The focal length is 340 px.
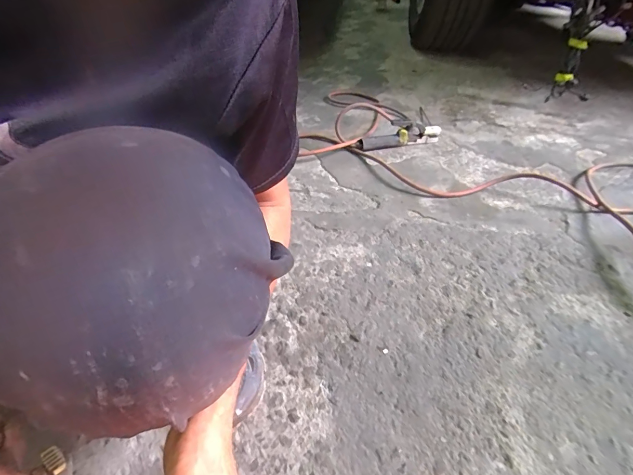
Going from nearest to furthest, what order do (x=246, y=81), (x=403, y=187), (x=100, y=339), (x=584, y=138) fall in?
(x=100, y=339)
(x=246, y=81)
(x=403, y=187)
(x=584, y=138)

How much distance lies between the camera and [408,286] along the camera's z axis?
0.57m

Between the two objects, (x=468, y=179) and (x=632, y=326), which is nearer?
(x=632, y=326)

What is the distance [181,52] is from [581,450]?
0.58 m

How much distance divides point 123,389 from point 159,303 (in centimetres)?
3.1

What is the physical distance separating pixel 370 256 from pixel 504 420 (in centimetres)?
30.2

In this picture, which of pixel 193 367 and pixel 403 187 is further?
pixel 403 187

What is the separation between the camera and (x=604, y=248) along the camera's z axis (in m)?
0.65

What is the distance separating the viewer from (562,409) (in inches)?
17.56

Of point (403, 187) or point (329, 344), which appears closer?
point (329, 344)

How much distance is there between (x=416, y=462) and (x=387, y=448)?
0.116 ft

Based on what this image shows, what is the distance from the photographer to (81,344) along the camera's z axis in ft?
0.35

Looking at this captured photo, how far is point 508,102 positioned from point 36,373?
1.41m

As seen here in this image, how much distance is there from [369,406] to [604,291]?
44.3 cm

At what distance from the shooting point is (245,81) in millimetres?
220

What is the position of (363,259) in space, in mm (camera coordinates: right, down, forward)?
(83, 39, 611)

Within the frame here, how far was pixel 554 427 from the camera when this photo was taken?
43.3 centimetres

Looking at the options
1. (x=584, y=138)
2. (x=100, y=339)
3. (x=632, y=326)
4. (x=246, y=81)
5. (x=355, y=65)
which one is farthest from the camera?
(x=355, y=65)

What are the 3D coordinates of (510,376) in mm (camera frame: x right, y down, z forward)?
(265, 190, 471)

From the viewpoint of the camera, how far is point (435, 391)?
46.1 centimetres

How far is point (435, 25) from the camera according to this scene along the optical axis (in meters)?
1.47

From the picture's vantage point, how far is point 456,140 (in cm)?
96.9

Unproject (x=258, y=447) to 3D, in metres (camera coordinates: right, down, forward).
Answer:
(-0.071, 0.255, 0.420)
